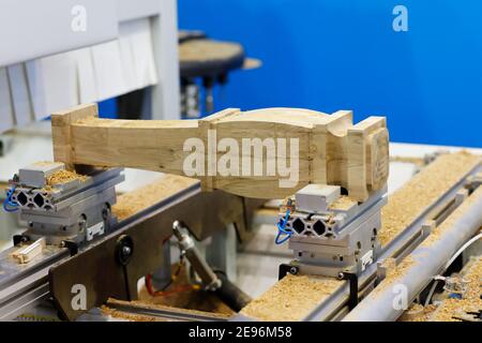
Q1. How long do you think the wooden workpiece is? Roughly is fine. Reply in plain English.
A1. 0.7 metres.

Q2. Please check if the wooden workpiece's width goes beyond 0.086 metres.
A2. yes

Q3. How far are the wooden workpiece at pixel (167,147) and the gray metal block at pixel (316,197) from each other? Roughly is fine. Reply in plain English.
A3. Around 0.4 metres.

